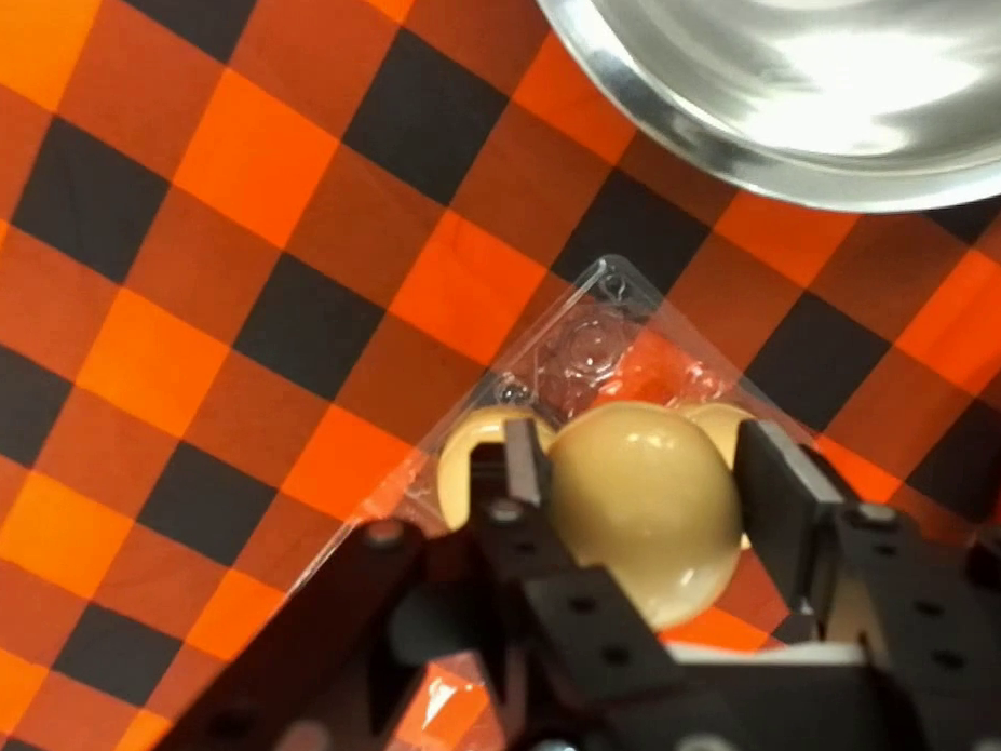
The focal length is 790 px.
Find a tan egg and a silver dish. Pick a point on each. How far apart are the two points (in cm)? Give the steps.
Tan egg: pixel (646, 499), depth ≈ 14.7 cm
Silver dish: pixel (866, 103), depth ≈ 23.2 cm
Difference in the image plane ≈ 13.2 cm
Depth difference = 23.2 − 14.7 = 8.5 cm
Total distance = √(difference in the image plane² + depth difference²) = √(13.2² + 8.5²) = 15.7 cm
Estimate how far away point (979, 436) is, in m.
0.296
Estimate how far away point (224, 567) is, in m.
0.305
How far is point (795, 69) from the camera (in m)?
0.241
